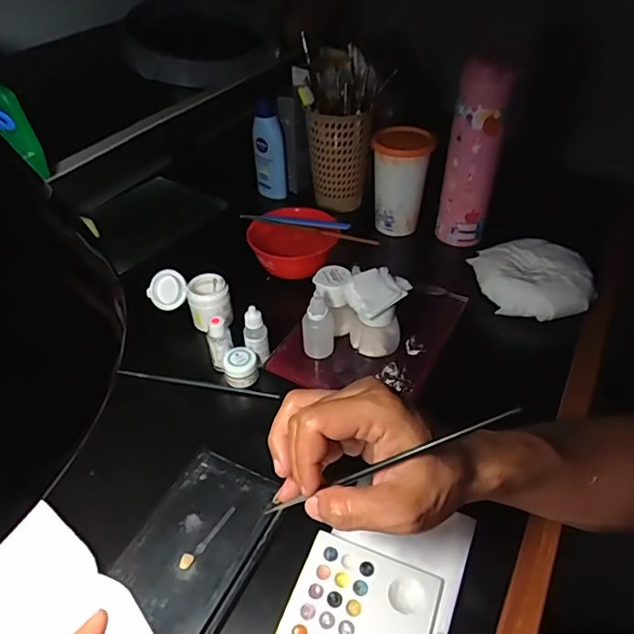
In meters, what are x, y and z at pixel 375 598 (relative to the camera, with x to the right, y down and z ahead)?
(0.040, 0.192, 0.355)

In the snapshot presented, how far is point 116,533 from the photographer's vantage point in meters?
0.418

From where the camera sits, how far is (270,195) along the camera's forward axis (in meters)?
0.784

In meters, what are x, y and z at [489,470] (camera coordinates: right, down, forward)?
(0.106, 0.095, 0.322)

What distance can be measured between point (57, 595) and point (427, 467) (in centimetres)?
26.4

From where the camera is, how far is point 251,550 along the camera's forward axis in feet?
1.254

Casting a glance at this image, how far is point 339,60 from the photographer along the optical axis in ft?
2.429

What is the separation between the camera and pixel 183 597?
35.6 centimetres

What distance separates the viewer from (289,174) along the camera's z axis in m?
0.778

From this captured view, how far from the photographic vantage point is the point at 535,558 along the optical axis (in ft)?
1.255

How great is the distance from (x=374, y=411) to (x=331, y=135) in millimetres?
467

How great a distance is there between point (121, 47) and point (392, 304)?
1.403ft

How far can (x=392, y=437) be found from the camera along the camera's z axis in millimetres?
294

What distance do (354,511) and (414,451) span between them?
46 mm

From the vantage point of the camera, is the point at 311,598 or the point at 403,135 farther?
the point at 403,135

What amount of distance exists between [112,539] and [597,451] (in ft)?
1.222

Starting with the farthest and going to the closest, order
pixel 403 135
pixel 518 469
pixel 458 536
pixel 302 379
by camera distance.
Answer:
pixel 403 135, pixel 302 379, pixel 458 536, pixel 518 469

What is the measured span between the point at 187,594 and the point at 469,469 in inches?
8.26

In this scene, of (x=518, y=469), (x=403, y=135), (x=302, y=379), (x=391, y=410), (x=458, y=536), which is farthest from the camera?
(x=403, y=135)

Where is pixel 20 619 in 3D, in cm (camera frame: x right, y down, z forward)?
(-19.5, 19.9, 34.3)

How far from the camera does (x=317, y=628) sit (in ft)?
1.125

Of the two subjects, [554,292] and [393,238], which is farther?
[393,238]
